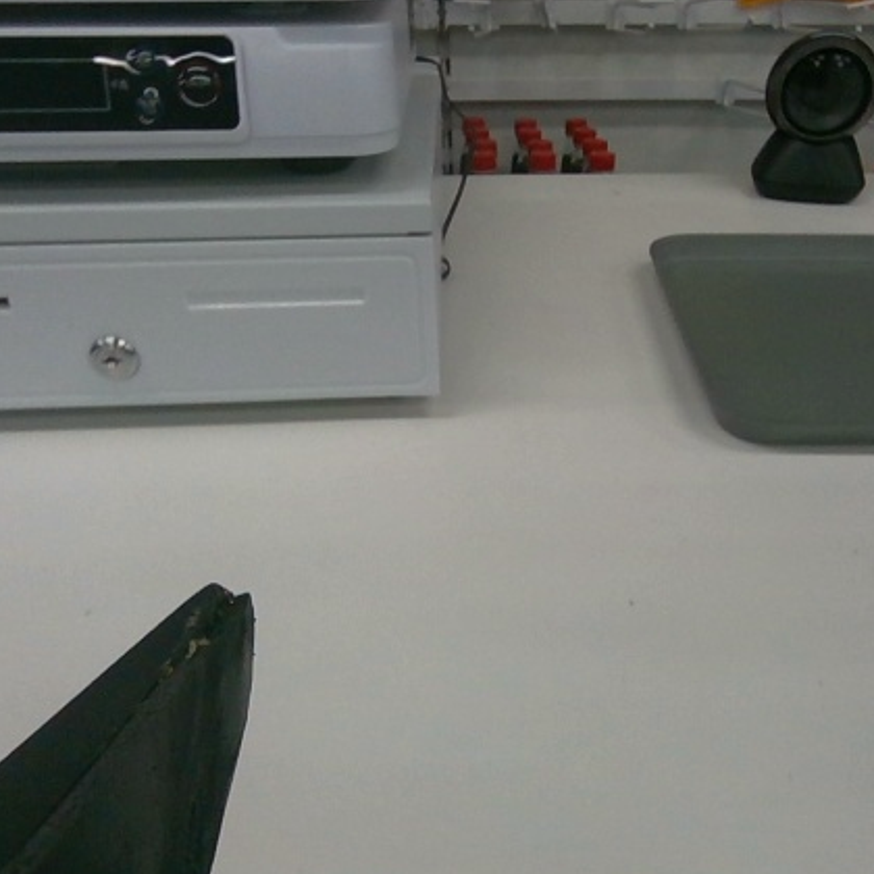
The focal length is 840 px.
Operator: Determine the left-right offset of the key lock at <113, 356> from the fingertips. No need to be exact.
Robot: 8 inches left, roughly.
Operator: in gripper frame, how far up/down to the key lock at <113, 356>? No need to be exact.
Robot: Move the gripper 4 inches down.
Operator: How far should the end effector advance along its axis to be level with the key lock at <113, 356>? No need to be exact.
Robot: Approx. 11 inches.
